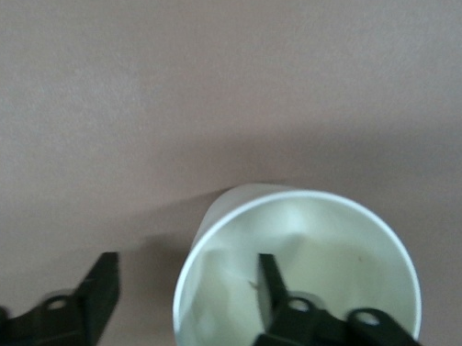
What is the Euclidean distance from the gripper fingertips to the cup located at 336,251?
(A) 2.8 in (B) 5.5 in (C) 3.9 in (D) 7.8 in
A
